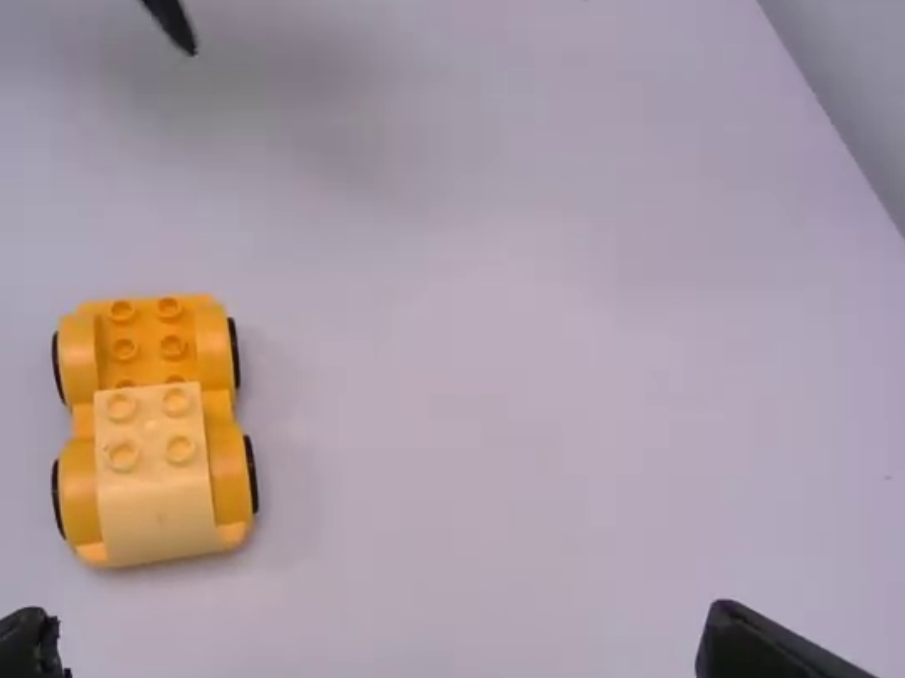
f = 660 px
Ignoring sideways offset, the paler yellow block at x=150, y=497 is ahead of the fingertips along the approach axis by 88 mm.
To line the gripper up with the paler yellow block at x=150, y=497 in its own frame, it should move 66 mm left and 34 mm down.
